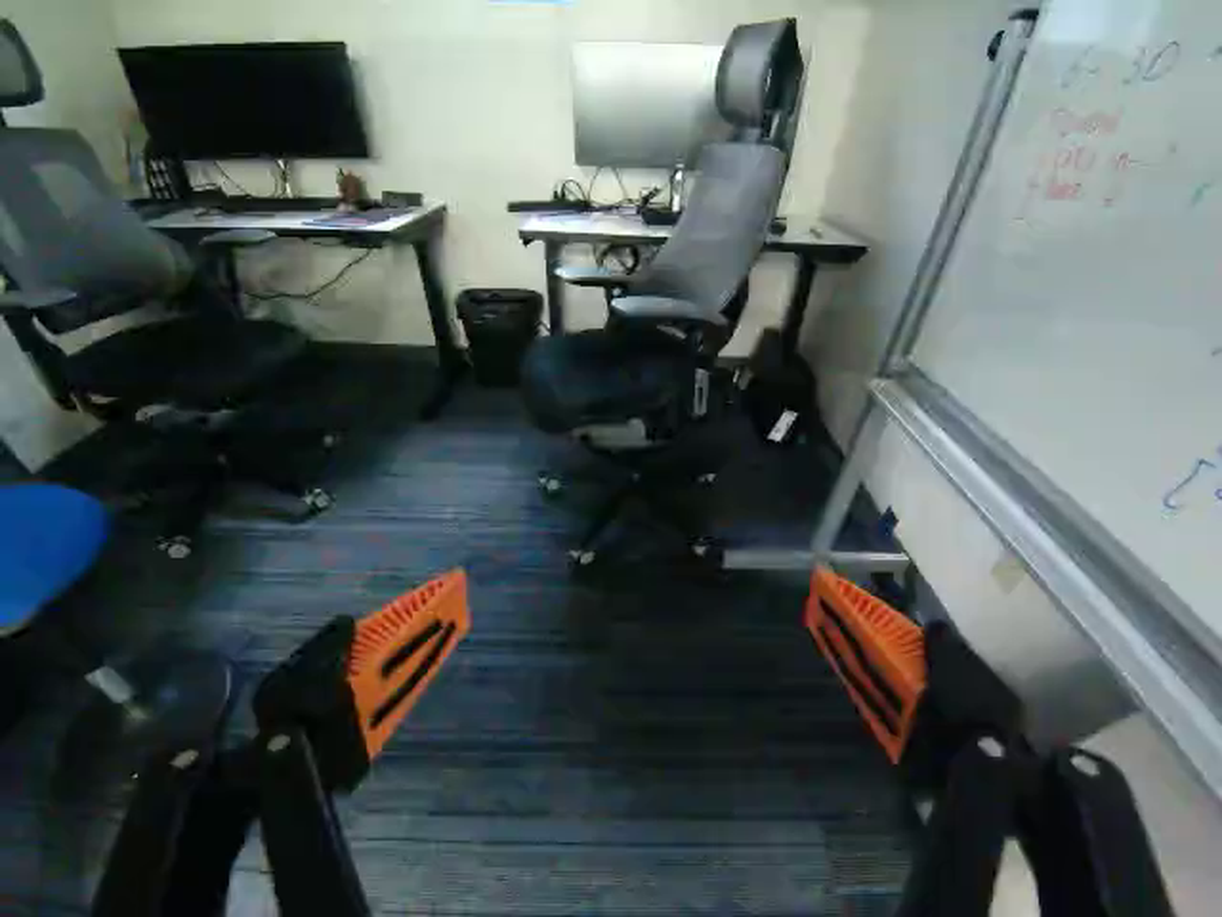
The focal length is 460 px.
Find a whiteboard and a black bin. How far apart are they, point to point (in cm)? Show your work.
Whiteboard: pixel (1072, 329), depth ~ 56.6 cm
Black bin: pixel (499, 319), depth ~ 199.5 cm
Gap in the image plane ~ 123.5 cm
Depth gap = 199.5 - 56.6 = 142.9 cm
Total distance = sqrt(gap in the image plane**2 + depth gap**2) = sqrt(123.5**2 + 142.9**2) = 188.9 cm
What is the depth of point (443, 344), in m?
2.15
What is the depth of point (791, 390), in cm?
186.7
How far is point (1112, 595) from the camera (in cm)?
49.5
